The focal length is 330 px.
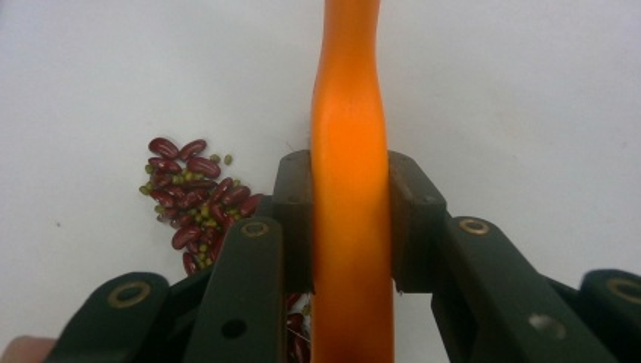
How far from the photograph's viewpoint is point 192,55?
0.180 metres

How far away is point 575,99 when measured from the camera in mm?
182

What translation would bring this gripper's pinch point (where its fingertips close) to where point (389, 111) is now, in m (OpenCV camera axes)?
(0.029, -0.044, 0.065)

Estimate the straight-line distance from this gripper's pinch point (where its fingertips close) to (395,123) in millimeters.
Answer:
81

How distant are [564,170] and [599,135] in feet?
0.097

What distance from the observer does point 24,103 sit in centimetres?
17.2

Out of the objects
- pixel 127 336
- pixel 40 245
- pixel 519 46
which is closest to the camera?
pixel 127 336

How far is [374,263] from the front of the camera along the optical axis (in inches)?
3.27

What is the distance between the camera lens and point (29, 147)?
169 mm

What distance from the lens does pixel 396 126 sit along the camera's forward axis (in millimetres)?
176

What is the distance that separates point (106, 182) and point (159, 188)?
0.092 feet

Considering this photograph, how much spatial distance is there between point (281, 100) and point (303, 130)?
20 mm

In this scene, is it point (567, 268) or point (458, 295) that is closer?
point (458, 295)

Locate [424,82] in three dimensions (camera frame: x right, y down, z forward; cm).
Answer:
(5.8, -5.5, 18.1)

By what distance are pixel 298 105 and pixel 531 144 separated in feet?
0.420

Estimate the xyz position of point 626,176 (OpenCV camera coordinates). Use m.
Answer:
(0.165, -0.003, 0.176)

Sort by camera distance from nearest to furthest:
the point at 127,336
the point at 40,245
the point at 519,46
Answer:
the point at 127,336 < the point at 40,245 < the point at 519,46

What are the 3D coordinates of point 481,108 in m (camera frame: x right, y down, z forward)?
(0.089, -0.040, 0.180)

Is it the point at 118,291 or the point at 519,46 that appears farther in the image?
the point at 519,46

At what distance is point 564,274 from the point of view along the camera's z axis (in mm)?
166

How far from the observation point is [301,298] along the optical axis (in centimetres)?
15.8

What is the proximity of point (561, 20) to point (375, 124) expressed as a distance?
0.188m

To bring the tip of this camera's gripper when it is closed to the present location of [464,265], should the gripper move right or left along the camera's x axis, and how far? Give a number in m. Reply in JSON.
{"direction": "right", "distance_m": 0.019}

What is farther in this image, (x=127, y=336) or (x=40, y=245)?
(x=40, y=245)

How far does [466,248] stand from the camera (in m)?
0.065

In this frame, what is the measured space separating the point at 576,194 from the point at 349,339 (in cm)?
16.2

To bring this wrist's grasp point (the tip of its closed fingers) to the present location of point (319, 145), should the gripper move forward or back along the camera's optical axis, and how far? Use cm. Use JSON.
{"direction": "back", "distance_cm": 3.3}
